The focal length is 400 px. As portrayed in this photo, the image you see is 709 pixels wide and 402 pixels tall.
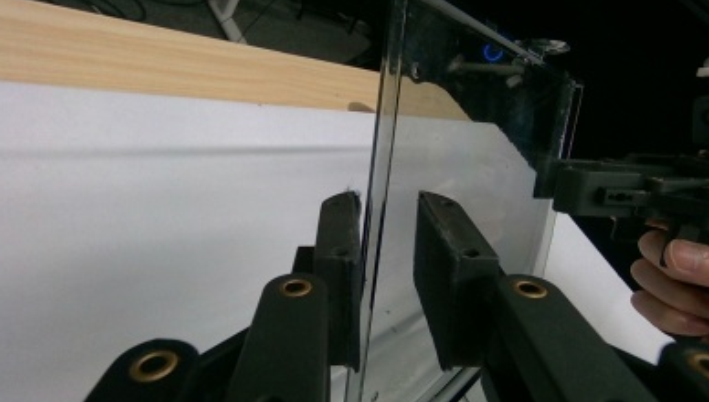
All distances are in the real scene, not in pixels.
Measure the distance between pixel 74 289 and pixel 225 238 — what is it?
6.5cm

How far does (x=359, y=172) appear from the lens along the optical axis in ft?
0.954

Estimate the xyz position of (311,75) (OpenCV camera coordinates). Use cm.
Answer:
(-4.2, -12.2, 38.5)

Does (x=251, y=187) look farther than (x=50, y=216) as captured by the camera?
Yes

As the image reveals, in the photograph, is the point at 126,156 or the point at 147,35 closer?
the point at 126,156

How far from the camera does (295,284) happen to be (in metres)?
0.073

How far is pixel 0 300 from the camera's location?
127 mm

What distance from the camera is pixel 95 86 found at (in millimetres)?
226

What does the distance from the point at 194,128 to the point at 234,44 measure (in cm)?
14.8

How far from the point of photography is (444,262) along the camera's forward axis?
8.3 cm

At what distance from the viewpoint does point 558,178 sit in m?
0.212

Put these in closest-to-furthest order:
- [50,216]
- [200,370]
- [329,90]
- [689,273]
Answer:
[200,370] → [50,216] → [689,273] → [329,90]

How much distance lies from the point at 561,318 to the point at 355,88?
0.386 m

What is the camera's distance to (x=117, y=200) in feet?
0.559

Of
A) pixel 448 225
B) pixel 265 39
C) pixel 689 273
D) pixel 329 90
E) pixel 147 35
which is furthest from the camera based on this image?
pixel 265 39

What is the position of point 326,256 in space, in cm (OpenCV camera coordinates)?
(-0.6, 1.1, 7.9)

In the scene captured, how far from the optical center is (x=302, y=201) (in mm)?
237

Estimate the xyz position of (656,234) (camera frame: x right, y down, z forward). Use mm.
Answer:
(182, 20, 237)

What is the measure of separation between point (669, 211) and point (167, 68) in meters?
0.310

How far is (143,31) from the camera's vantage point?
0.915ft

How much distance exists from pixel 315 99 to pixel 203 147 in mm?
164

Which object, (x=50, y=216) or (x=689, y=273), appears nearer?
(x=50, y=216)

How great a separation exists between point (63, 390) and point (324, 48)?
6.864 ft
